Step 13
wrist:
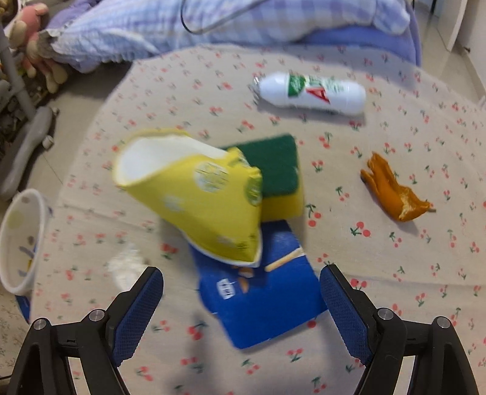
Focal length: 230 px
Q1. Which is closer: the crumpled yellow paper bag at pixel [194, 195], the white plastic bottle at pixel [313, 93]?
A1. the crumpled yellow paper bag

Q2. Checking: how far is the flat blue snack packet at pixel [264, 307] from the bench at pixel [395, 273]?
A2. 0.111 m

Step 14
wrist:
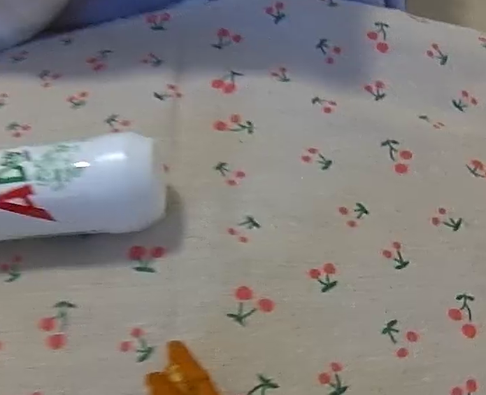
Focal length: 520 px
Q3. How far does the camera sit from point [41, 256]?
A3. 0.196 m

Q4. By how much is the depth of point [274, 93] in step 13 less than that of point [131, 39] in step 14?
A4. 0.078 m

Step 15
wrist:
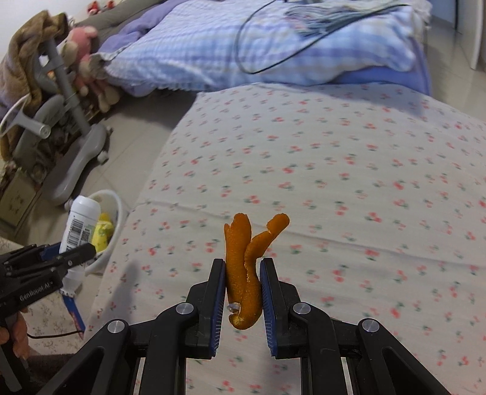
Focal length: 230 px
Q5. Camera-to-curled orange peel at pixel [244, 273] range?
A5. 0.093 m

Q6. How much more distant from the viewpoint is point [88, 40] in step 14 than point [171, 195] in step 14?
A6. 0.075 m

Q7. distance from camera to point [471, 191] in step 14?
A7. 0.219 m

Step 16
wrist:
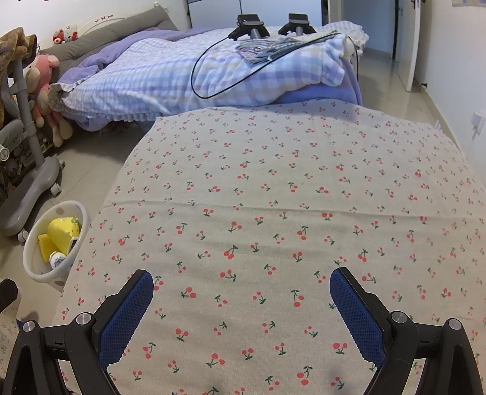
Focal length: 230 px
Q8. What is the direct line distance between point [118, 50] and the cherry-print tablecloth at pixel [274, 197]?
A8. 1.616 m

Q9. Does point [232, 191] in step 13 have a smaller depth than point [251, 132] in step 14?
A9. yes

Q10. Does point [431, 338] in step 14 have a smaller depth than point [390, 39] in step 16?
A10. yes

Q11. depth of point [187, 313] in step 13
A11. 0.156 m

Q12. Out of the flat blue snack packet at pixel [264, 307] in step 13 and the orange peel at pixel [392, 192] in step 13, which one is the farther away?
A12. the orange peel

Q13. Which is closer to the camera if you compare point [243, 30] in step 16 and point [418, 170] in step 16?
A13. point [418, 170] in step 16

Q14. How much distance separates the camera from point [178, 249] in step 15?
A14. 0.280 m

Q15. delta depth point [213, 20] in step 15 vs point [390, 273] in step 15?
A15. 0.373 m

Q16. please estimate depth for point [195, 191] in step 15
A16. 0.323 m

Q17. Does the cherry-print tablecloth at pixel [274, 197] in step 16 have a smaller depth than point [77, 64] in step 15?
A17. yes

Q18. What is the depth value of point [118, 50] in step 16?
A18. 1.112 m

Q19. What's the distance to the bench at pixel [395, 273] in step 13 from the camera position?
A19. 0.148 m

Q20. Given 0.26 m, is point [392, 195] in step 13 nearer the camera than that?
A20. yes

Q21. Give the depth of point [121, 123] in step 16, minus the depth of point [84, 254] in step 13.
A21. 1.015 m

